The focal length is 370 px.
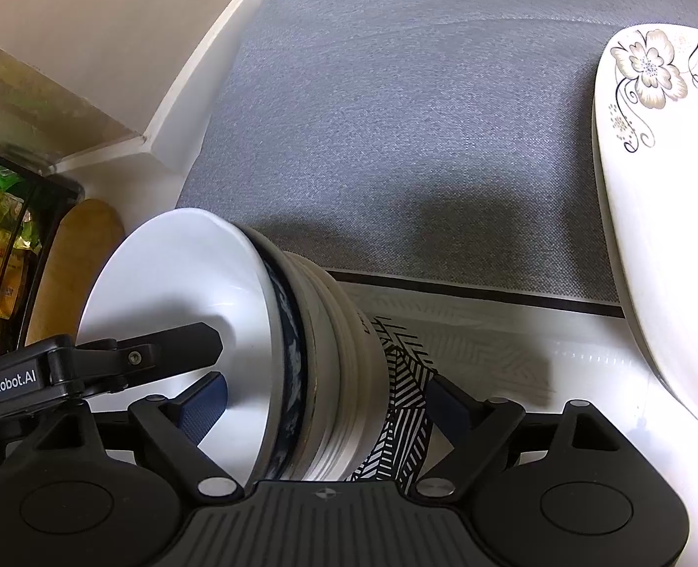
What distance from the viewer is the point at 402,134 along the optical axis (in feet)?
0.68

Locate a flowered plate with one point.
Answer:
[652,238]

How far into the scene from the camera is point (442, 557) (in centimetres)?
4.0

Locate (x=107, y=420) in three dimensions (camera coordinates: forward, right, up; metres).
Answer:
(0.075, -0.062, -0.035)

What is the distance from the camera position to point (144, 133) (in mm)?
253

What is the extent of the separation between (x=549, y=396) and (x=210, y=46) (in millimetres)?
359

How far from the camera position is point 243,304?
0.512 ft

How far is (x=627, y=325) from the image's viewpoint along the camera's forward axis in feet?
0.42

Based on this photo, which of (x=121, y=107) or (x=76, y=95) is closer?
(x=76, y=95)

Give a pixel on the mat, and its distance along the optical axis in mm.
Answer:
(420, 124), 204 mm

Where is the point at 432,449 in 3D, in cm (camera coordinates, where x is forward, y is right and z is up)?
(15.2, 3.8, -7.4)

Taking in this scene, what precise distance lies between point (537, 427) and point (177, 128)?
0.31 meters

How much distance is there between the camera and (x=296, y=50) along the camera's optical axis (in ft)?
0.88

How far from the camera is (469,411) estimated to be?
9.5 centimetres

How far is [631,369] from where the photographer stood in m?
0.12

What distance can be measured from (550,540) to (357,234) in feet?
0.58

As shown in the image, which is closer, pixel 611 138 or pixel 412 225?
pixel 611 138

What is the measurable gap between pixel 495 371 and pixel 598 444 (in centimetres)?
8.3

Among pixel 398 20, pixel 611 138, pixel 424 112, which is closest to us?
pixel 611 138
